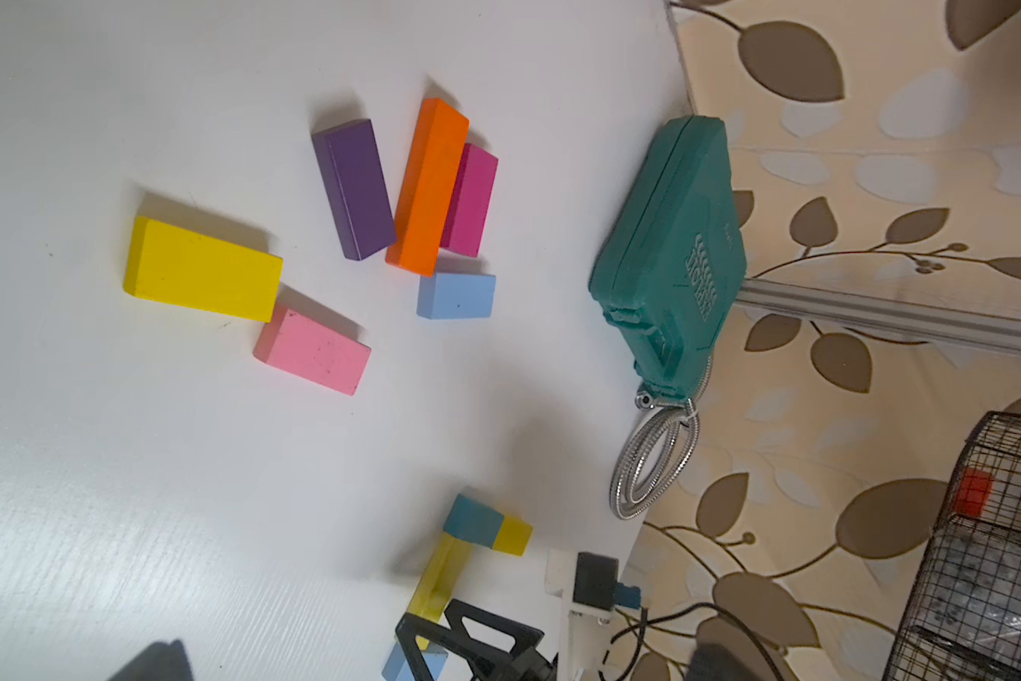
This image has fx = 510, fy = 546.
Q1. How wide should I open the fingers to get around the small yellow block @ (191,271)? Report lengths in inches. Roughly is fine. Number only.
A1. 1

